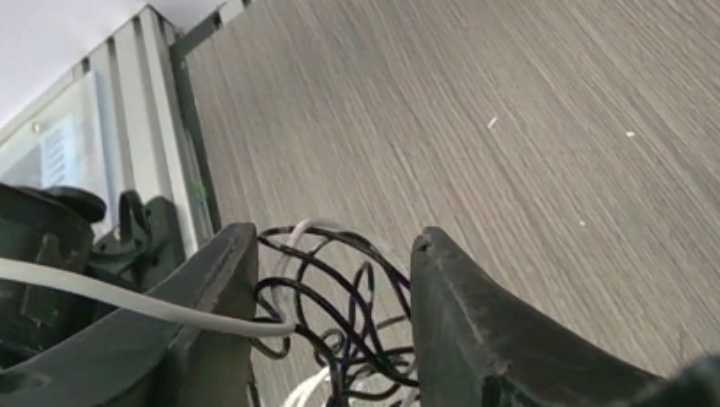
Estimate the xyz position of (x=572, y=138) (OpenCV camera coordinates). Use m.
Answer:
(0.097, -0.030, 0.351)

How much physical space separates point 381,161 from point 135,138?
22.4 centimetres

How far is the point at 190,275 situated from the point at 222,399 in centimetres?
1.9

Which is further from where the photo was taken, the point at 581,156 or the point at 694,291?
the point at 581,156

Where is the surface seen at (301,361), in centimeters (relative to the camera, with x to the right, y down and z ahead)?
(-2.9, 7.7, 38.3)

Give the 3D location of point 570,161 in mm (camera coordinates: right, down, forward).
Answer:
(95, -19, 347)

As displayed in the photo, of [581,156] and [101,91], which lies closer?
[581,156]

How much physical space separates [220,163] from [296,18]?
11.1 cm

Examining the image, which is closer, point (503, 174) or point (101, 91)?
point (503, 174)

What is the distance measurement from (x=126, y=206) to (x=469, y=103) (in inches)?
8.94

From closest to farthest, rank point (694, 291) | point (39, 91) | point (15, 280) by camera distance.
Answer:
point (694, 291) → point (15, 280) → point (39, 91)

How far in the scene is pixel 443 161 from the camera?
0.388 m

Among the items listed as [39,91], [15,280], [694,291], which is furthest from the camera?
[39,91]

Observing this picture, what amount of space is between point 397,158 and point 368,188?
0.022 meters

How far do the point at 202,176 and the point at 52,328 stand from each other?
0.176 meters

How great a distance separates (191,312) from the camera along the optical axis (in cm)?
9.8

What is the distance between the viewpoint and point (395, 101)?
1.392 ft

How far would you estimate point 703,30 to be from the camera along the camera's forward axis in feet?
1.109

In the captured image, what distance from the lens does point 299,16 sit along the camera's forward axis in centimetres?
50.7

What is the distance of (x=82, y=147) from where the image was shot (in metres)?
0.578

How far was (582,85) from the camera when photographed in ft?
1.183

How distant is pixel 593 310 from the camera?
31.3 centimetres

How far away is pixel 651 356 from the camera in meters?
0.293
